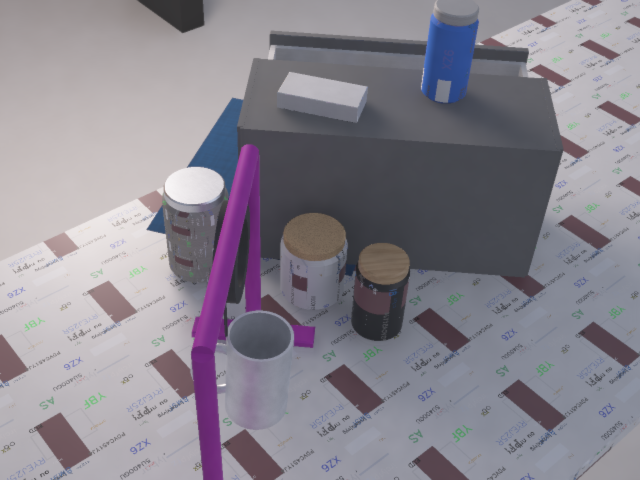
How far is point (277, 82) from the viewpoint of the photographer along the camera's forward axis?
46.29 inches

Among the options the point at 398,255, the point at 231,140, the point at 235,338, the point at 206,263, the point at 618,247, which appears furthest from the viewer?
the point at 231,140

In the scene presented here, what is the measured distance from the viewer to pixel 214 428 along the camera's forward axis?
0.786 meters

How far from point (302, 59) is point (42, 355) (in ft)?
1.881

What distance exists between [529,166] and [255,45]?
2.354 m

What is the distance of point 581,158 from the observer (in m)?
1.453

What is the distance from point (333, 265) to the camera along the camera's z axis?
1122mm

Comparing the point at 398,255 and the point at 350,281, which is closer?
the point at 398,255

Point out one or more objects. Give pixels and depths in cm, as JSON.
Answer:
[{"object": "jar", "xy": [192, 220], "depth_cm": 111.8}]

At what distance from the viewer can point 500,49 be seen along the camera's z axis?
1284mm

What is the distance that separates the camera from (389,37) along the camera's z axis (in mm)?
3389

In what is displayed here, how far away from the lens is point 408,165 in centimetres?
111.6

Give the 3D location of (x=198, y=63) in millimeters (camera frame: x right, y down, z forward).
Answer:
(-451, -655, 3195)

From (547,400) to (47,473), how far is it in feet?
1.988

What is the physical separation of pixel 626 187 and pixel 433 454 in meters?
0.629

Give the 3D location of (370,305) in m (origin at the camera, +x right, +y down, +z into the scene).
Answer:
(0.064, 0.083, 1.090)

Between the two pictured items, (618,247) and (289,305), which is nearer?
(289,305)

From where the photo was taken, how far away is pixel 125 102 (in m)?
2.990
